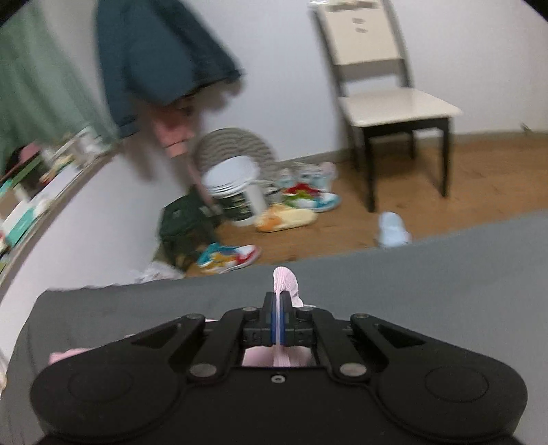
From the lens, the point at (375, 47) is about 871 mm away.
The point at (455, 186) has a depth from the camera of 990 mm.
Judging by eye, the point at (386, 168) is 1232 mm from the camera.
